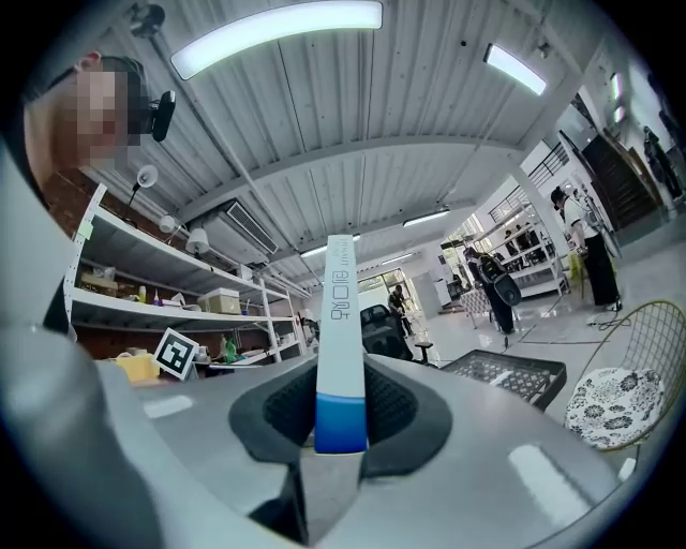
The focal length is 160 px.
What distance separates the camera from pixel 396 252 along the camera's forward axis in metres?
5.001

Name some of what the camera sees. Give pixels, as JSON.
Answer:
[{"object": "box", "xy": [341, 353]}]

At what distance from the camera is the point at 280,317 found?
7.695 feet

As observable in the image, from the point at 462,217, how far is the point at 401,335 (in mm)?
4486

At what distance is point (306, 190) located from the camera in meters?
2.036

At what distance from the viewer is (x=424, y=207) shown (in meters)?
3.396

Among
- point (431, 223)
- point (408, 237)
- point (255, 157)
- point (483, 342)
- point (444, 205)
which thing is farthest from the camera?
point (408, 237)

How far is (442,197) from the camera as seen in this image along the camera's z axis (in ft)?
10.305

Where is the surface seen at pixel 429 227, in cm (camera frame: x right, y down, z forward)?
(261.9, -138.5, 442.8)

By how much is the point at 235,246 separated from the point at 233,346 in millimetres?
1430

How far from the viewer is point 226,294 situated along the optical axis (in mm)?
1227

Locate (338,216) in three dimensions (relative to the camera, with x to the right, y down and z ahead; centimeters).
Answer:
(-7.8, -104.5, 282.1)

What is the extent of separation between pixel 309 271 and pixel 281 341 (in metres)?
2.943

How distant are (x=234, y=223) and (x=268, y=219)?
599mm

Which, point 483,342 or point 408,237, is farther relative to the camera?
point 408,237

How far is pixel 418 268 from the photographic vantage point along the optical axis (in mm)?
5577

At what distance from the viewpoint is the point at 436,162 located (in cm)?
208.1

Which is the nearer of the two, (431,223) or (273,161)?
(273,161)
